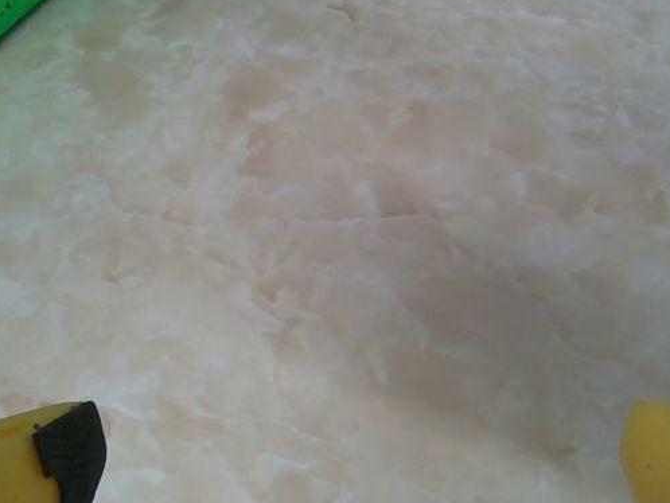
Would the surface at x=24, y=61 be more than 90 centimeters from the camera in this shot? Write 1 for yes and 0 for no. 0
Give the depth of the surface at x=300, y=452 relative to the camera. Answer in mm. 237 millimeters
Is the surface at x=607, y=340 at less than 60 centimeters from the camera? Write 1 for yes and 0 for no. 1
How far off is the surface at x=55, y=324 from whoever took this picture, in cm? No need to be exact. 28 centimeters
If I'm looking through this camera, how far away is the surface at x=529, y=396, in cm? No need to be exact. 24 centimeters
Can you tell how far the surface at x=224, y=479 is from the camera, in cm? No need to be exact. 23 centimeters
